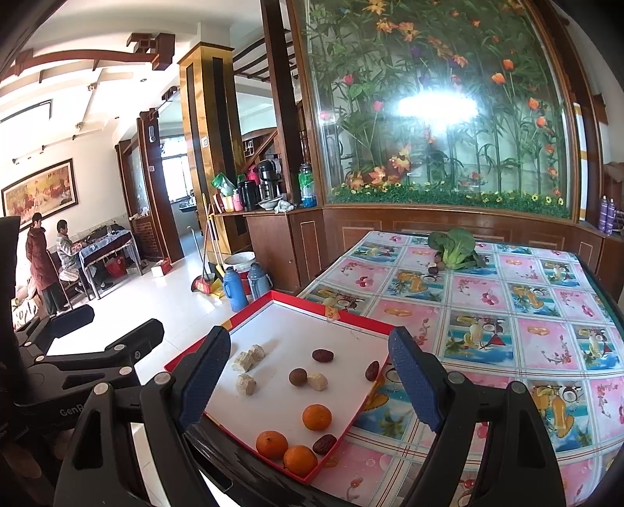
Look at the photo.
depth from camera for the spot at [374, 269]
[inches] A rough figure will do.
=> 22
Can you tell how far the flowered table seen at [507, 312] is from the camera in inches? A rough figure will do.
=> 13
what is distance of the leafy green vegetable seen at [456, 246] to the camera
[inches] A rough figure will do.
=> 19
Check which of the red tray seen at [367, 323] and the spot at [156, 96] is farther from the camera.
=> spot at [156, 96]
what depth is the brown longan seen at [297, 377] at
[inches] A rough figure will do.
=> 11
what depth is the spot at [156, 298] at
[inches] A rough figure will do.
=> 85
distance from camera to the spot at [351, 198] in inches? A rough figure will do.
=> 59
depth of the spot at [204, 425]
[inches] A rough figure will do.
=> 9
